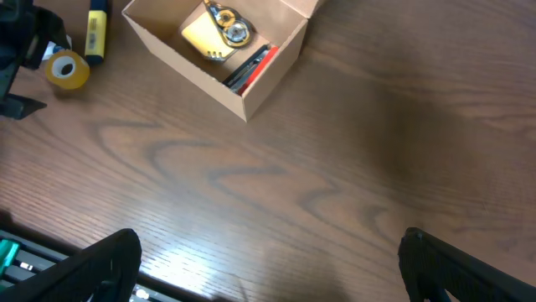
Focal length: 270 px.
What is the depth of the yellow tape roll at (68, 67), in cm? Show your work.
True size: about 5.3 cm
Opposite edges: (59, 85), (76, 54)
Apparent size = sqrt((76 - 59)^2 + (85 - 54)^2) = 35 px
Depth = focal length * true size / apparent size = 270 * 5.3 / 35 = 40.9 cm
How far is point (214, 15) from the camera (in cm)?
40.6
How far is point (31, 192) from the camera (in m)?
0.39
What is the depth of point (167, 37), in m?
0.43
